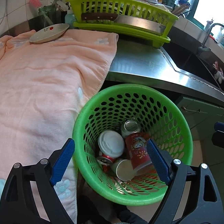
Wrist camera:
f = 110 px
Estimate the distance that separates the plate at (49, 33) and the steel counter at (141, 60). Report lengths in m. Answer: My estimate is 0.411 m.
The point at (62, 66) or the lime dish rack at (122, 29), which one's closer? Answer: The point at (62, 66) is closer.
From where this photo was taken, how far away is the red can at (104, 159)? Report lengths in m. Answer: Roughly 0.303 m.
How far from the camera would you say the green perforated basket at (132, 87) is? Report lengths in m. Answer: Roughly 0.258 m.
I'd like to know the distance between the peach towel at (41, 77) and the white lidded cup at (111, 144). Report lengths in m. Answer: Roughly 0.263 m.
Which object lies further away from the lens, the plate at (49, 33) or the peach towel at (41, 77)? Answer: the plate
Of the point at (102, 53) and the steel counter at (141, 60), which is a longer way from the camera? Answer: Probably the steel counter at (141, 60).
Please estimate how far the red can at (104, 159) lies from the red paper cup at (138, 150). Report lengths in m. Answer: They're about 0.109 m apart.
